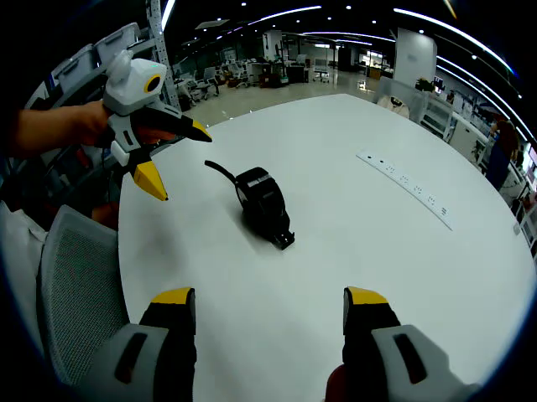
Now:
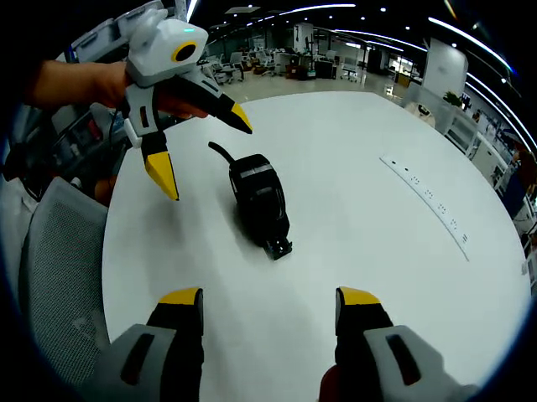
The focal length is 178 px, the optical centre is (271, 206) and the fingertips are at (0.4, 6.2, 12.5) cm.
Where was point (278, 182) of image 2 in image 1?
[277, 187]
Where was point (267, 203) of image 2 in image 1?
[270, 205]
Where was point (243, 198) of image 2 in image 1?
[250, 203]
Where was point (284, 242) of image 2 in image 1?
[288, 234]
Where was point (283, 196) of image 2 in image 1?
[282, 197]
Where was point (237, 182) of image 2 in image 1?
[245, 191]
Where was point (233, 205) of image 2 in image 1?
[239, 212]
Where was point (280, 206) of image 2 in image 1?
[281, 205]
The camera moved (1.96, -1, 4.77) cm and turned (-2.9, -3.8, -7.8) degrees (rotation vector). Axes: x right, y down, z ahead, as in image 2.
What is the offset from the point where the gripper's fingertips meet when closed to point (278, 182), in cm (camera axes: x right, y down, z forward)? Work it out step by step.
In image 1: (277, 187)
Lens distortion: small
With the camera's turn undone = (277, 187) rotated by (2.9, 3.8, 7.8) degrees = (292, 180)
Shift in x = 292 - 278 = 14 px
Pixels from centre = 292 - 271 = 21 px
Depth = (focal length * move right - pixels from centre * move ahead) / shift = (178 * 1.96 - 21 * 4.77) / 14 = (348.88 - 100.17) / 14 = 248.71 / 14 = 17.8 cm
Right of the camera = (x - centre x) * depth / focal length = (278 - 271) * 17.8 / 178 = 0.7 cm
Down from the camera = (y - centre y) * depth / focal length = (182 - 206) * 17.8 / 178 = -2.4 cm
From the fingertips = (right, down, depth) - fingertips = (0.7, -2.4, 17.8) - (0.4, 6.2, 12.5) = (0.3, -8.6, 5.3) cm
Between the fingers? no
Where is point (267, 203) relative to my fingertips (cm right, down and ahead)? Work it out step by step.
In image 1: (270, 205)
Lens distortion: small
With the camera's turn undone = (270, 205) rotated by (2.9, 3.8, 7.8) degrees = (283, 197)
Shift in x = 283 - 267 = 16 px
Pixels from centre = 283 - 271 = 12 px
Depth = (focal length * move right - pixels from centre * move ahead) / shift = (178 * 1.96 - 12 * 4.77) / 16 = (348.88 - 57.24) / 16 = 291.64 / 16 = 18.2 cm
Right of the camera = (x - centre x) * depth / focal length = (267 - 271) * 18.2 / 178 = -0.4 cm
Down from the camera = (y - centre y) * depth / focal length = (203 - 206) * 18.2 / 178 = -0.3 cm
From the fingertips = (right, down, depth) - fingertips = (-0.4, -0.3, 18.2) - (0.4, 6.2, 12.5) = (-0.8, -6.5, 5.7) cm
Between the fingers? no
